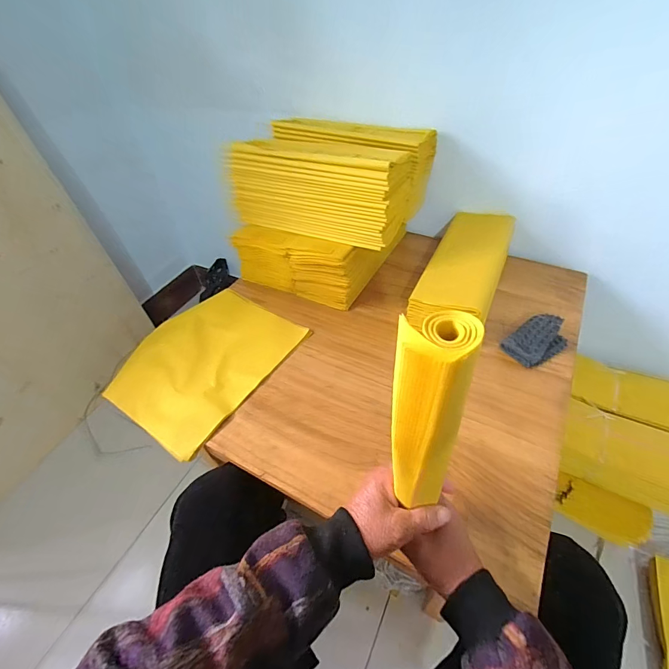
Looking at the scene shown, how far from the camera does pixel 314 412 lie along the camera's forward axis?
0.560 meters

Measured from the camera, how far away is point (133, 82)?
1007 mm

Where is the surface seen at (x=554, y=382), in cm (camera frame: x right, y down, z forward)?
(34.4, 7.5, 55.6)

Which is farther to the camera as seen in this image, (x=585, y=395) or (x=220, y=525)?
(x=585, y=395)

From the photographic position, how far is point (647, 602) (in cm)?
71.7

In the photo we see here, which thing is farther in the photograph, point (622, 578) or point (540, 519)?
point (622, 578)

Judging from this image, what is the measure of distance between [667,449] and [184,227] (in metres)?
1.437

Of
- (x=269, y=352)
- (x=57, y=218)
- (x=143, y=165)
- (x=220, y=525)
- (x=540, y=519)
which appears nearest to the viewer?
(x=540, y=519)

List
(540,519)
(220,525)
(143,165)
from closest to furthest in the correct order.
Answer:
(540,519)
(220,525)
(143,165)

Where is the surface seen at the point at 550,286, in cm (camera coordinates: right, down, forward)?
(42.9, -9.5, 70.6)

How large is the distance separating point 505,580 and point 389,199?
54.1 centimetres

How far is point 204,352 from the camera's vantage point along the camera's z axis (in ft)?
2.090

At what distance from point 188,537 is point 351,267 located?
481 mm

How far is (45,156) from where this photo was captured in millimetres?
904

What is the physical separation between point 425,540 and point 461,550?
0.034m

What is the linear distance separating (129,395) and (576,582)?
67.1 cm

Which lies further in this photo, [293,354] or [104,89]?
[104,89]

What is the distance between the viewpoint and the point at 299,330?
0.671m

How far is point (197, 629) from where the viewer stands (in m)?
0.267

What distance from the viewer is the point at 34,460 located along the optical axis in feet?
3.122

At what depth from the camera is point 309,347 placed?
649 mm

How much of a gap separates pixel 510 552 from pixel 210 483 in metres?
0.391

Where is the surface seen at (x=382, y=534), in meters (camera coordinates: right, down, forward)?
(0.042, 0.175, 0.312)
